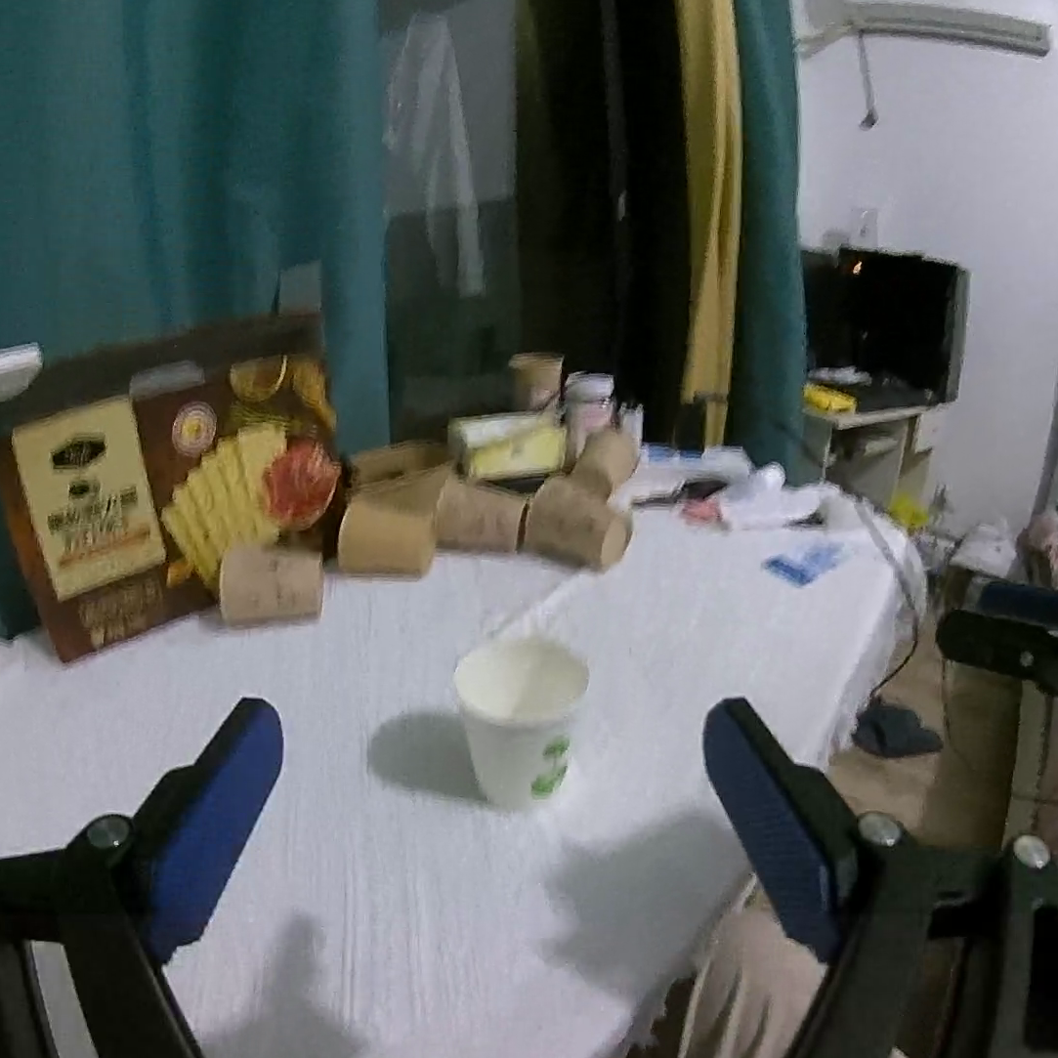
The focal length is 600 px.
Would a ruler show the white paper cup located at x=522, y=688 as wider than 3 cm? Yes
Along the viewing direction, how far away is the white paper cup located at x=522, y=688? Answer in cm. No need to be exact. About 33 cm
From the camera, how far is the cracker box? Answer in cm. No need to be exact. About 45 cm
